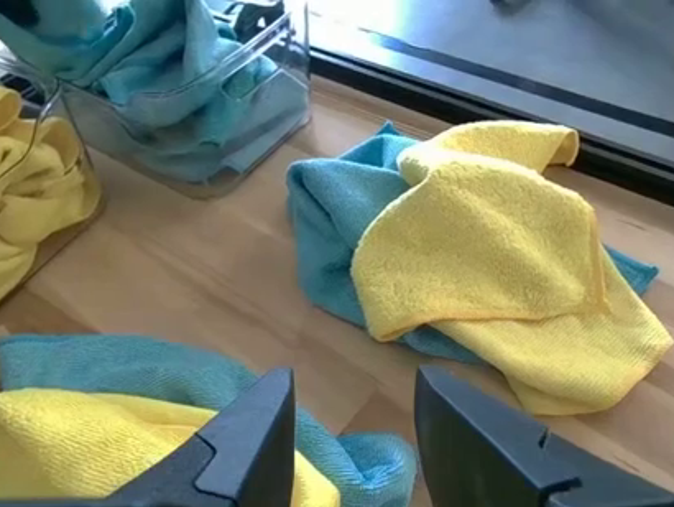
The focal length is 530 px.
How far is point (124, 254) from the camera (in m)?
0.418
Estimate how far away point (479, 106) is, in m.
0.440
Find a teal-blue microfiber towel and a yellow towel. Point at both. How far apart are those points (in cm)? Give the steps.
Teal-blue microfiber towel: at (138, 364), depth ≈ 32.2 cm
Yellow towel: at (482, 262), depth ≈ 30.1 cm
Gap in the image plane ≈ 21.0 cm
Depth gap = 32.2 - 30.1 = 2.1 cm
Total distance = √(gap in the image plane² + depth gap²) = √(21.0² + 2.1²) = 21.1 cm
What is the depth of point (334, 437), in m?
0.305
